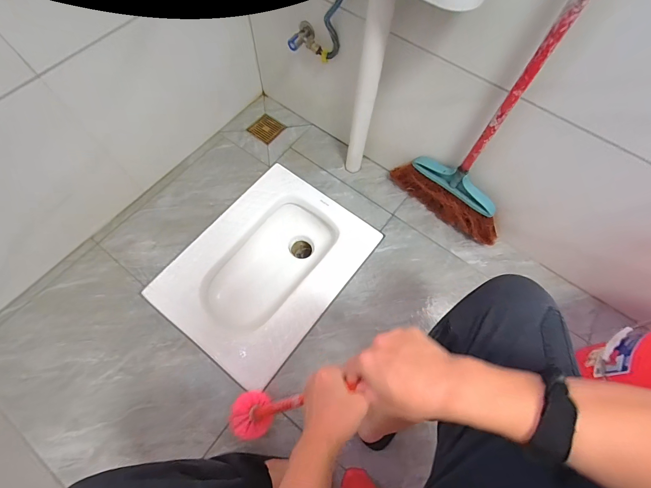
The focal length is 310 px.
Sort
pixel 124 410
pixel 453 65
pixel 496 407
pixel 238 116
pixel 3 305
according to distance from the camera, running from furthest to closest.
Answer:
1. pixel 238 116
2. pixel 3 305
3. pixel 124 410
4. pixel 453 65
5. pixel 496 407

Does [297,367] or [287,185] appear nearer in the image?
[297,367]

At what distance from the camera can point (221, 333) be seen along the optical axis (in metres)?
0.80

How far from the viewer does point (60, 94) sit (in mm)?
629

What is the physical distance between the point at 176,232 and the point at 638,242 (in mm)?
1132

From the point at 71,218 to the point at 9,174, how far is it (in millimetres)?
183

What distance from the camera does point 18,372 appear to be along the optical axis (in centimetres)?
73.3

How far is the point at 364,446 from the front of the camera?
687 mm

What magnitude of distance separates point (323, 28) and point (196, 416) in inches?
37.78

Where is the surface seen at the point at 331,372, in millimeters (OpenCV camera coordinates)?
(9, 173, 419)

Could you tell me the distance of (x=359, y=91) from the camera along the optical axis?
2.426ft

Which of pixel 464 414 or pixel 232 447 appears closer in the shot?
pixel 464 414

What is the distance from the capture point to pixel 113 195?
0.88 metres

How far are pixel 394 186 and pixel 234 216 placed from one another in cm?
49.6

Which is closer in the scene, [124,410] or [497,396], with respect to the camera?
[497,396]

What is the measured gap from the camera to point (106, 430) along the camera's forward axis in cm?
71.0

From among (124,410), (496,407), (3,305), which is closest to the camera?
(496,407)

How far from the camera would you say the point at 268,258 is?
37.89 inches

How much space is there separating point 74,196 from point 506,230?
3.825 ft

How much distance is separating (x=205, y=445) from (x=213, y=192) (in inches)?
26.23

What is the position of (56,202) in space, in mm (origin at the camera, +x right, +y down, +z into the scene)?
(-670, -102, 779)

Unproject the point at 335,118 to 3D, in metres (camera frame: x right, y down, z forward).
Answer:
(0.033, -0.399, 0.993)

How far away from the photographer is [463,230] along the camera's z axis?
0.89 m
